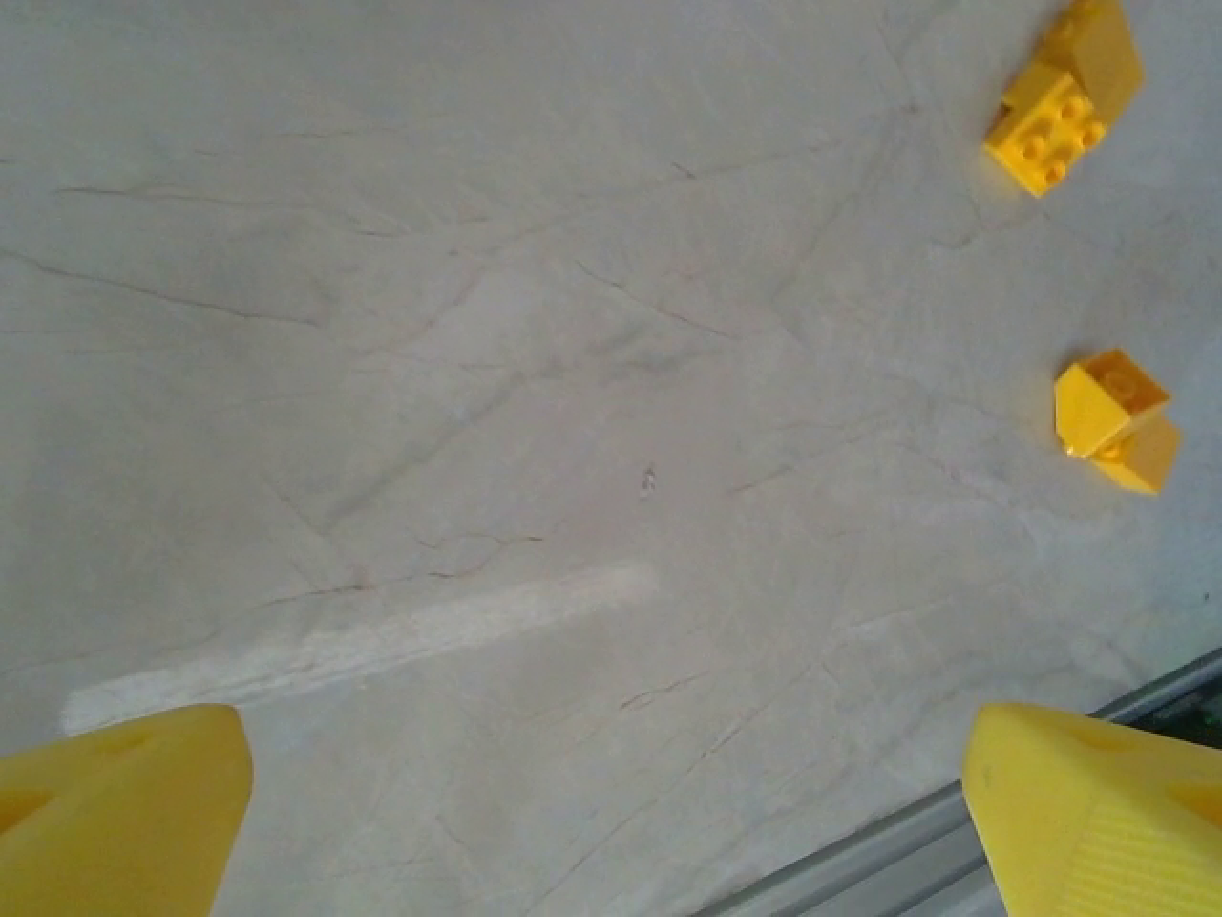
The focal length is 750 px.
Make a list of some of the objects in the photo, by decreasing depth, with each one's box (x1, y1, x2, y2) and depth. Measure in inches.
- yellow toy brick: [1090, 415, 1180, 495], 13.2 in
- yellow toy brick: [1054, 350, 1170, 458], 12.0 in
- yellow toy brick: [1037, 0, 1144, 126], 10.7 in
- yellow toy brick: [985, 61, 1107, 197], 10.4 in

